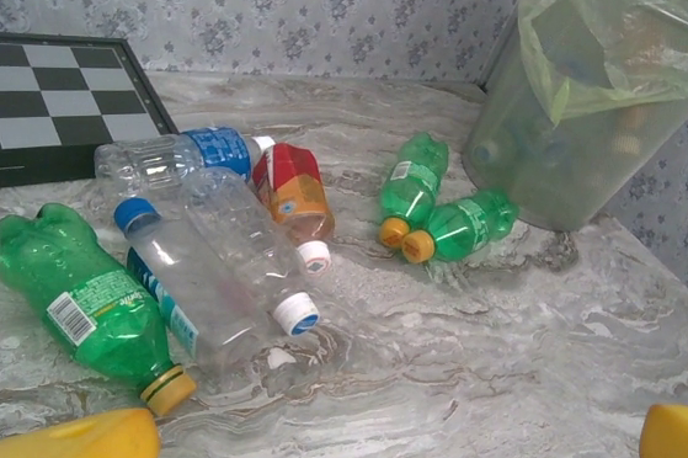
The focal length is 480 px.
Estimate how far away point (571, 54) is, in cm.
48.6
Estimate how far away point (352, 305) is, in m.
0.444
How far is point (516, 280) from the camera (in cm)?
55.3
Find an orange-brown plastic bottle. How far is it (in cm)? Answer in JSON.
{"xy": [287, 177], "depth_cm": 44.5}
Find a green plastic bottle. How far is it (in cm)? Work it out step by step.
Position in the image: (90, 302)
Edge pixels: (11, 215), (182, 401)
Size in the image = √((182 - 11)² + (401 - 215)²) = 253 px
True size ≈ 16.0 cm
Distance from the camera = focal length × true size / size in the image = 480 × 16.0 / 253 = 30.4 cm
